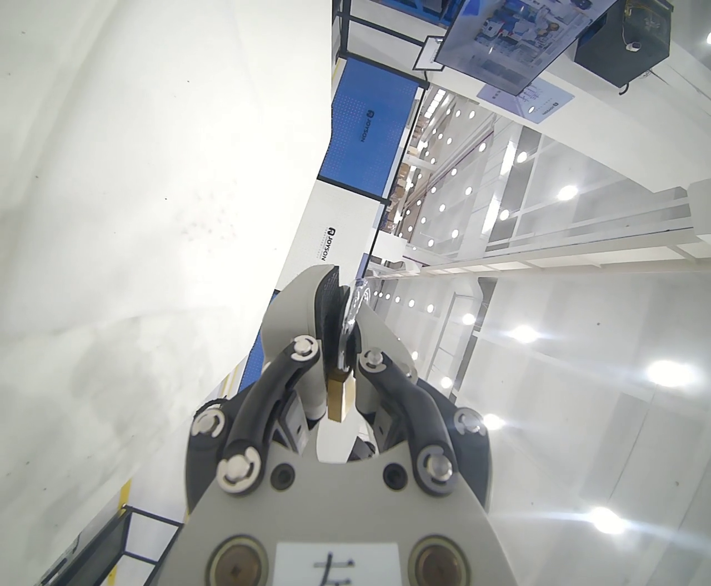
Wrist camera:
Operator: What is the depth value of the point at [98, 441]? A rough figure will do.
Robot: Approx. 0.2 m
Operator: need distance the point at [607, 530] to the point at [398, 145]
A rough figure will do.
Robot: Approx. 8.3 m
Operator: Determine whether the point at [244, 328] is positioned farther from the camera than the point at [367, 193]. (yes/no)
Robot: No
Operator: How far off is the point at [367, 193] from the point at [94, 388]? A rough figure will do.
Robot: Approx. 3.2 m
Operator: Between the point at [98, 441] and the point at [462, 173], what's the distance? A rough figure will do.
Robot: Approx. 10.5 m
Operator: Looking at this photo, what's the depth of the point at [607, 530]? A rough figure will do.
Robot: Approx. 4.7 m
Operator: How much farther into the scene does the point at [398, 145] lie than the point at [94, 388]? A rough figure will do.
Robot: Approx. 2.9 m
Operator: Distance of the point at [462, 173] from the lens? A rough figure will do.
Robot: Approx. 8.9 m
